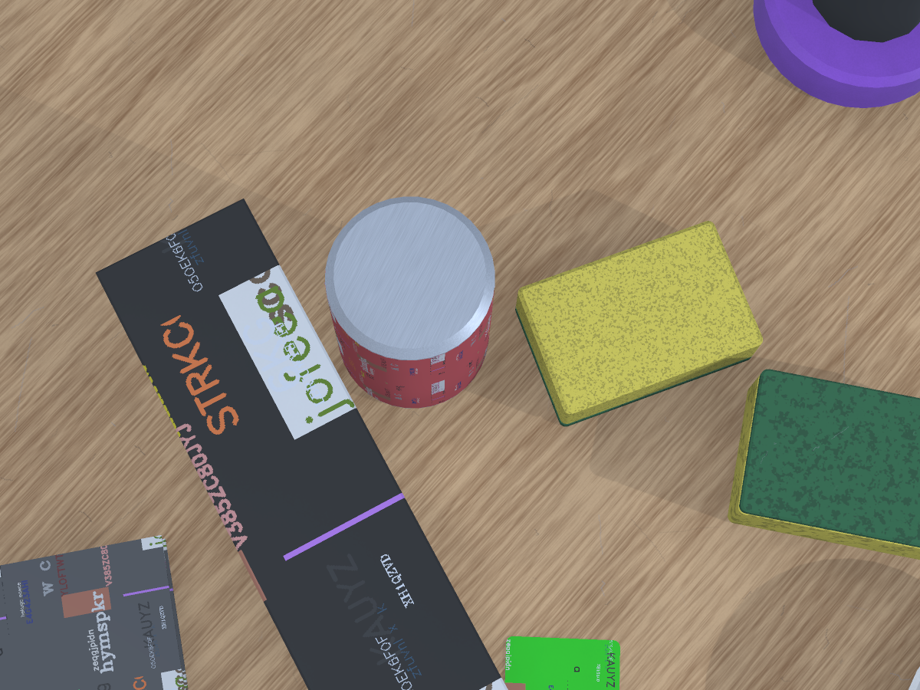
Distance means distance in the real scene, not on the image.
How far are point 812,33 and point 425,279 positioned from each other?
253 millimetres

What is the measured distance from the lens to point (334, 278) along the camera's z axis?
2.429ft

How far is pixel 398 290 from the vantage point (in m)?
0.739

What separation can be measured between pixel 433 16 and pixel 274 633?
325 mm

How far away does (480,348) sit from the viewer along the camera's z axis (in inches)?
31.15

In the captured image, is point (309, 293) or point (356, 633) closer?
point (356, 633)

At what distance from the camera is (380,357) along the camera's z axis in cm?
74.1

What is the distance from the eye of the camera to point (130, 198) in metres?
0.864

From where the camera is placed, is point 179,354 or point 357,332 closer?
point 179,354

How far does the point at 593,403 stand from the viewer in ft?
2.649

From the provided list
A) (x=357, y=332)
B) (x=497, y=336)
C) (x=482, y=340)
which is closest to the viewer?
(x=357, y=332)

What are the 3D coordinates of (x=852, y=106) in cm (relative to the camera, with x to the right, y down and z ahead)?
(20.0, -12.1, 87.5)

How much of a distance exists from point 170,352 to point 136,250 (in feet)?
0.970

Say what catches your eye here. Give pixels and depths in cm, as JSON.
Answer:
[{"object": "sponge", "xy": [637, 323], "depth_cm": 81.6}]

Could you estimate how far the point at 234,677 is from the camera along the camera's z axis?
807 mm

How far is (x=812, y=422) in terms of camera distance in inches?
31.47

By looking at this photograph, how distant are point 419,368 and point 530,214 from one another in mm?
145

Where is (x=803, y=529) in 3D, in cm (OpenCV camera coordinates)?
(16.1, 8.6, 80.4)
